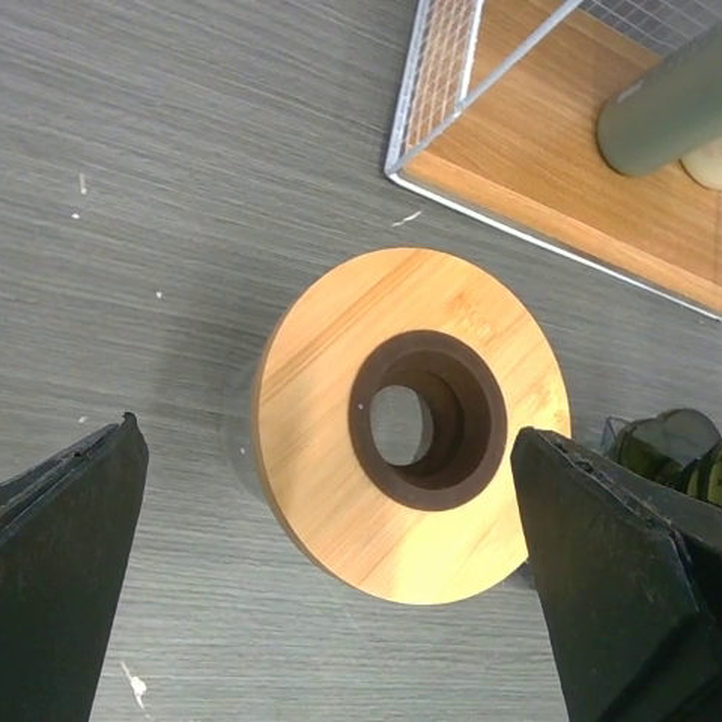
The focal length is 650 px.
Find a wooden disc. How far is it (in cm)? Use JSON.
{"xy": [423, 557], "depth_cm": 20.8}
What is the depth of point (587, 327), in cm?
44.5
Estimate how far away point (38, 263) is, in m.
0.313
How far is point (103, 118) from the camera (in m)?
0.337
